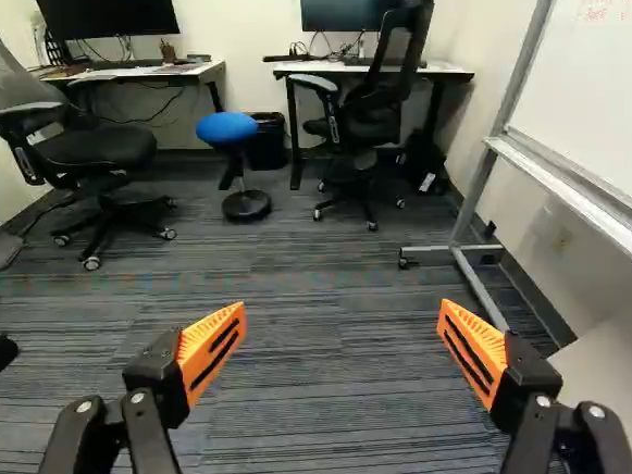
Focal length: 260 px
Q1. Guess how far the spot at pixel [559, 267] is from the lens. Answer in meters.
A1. 0.966 m

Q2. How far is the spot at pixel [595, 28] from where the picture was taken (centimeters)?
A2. 57.6 cm

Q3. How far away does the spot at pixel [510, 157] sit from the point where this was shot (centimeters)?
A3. 80.2 cm

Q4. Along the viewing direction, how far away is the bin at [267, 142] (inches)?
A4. 85.9 in

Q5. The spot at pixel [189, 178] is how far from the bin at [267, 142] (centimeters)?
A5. 69.8 cm

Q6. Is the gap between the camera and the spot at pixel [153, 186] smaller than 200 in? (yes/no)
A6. Yes

